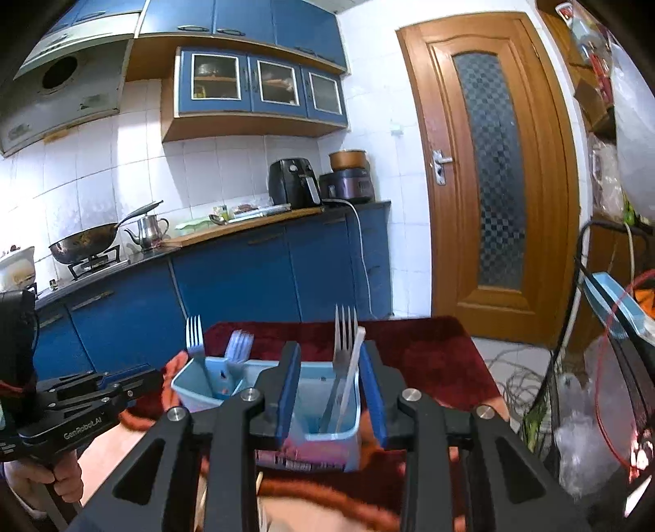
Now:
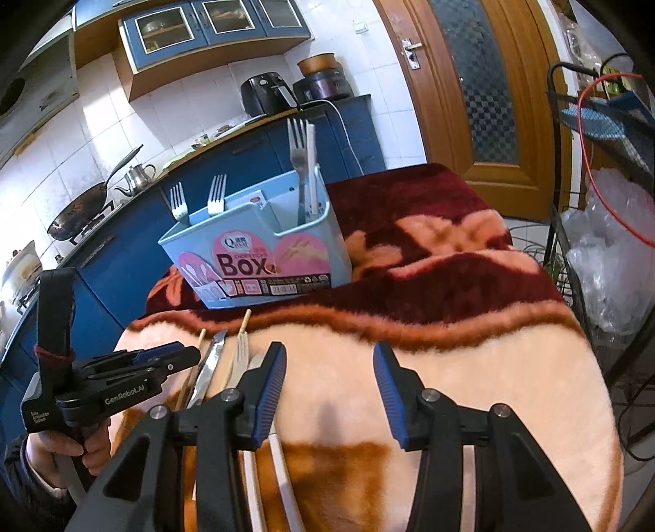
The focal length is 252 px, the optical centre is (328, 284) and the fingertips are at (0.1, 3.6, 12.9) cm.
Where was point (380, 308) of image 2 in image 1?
[387, 504]
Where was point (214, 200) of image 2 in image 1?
[236, 359]
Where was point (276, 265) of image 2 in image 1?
[298, 453]
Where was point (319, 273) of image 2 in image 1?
[335, 463]
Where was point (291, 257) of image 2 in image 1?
[315, 452]
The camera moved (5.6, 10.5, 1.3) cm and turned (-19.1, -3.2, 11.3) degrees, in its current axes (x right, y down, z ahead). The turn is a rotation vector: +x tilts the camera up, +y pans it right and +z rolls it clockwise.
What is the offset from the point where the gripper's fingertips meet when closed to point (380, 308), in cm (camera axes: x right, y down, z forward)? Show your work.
In image 1: (387, 504)
Lens distortion: too large to triangulate
Estimated depth ≈ 19.7 cm
Right of the camera = (x − centre x) × depth / focal length = (380 − 328) × 19.7 / 252 = 4.1 cm
Down from the camera = (y − centre y) × depth / focal length = (308 − 284) × 19.7 / 252 = 1.9 cm
From the fingertips = (right, down, depth) − fingertips = (4.1, 1.9, 19.7) − (0.1, 3.6, 12.9) = (4.0, -1.7, 6.8) cm
Between the fingers? no
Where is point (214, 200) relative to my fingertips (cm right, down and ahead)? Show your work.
In image 1: (236, 359)
Lens distortion: too large to triangulate
Estimated depth ≈ 26.0 cm
Right of the camera ≈ -13.2 cm
Down from the camera ≈ -9.8 cm
From the fingertips = (right, down, depth) − fingertips = (-13.2, -9.8, 26.0) − (0.1, 3.6, 12.9) = (-13.3, -13.4, 13.1) cm
Between the fingers? no
